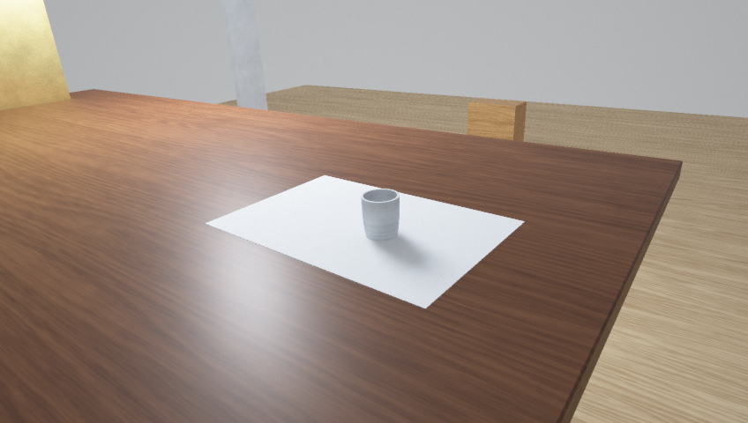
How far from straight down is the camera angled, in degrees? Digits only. 67
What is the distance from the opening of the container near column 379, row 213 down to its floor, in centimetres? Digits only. 3.8
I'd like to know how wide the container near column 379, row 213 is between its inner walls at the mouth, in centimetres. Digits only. 3.7
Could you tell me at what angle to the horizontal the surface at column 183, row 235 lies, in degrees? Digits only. 0
